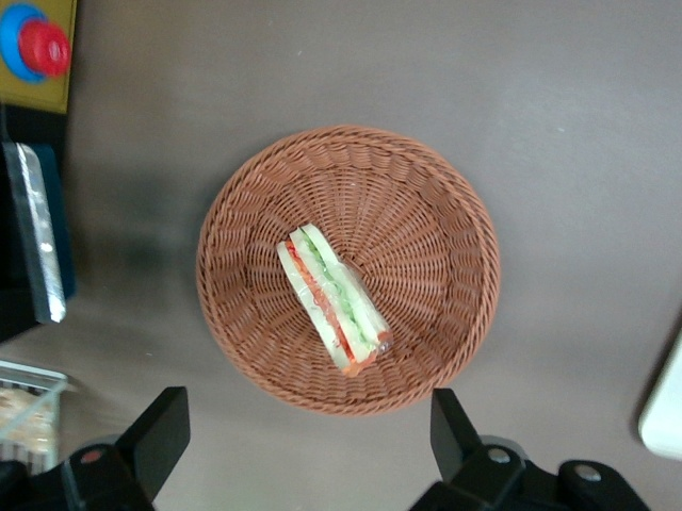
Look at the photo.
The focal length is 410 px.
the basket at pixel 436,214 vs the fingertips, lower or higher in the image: higher
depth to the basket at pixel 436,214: 0.420 meters
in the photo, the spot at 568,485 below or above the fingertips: below
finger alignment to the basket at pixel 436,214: 0.108 meters right, 0.056 meters up
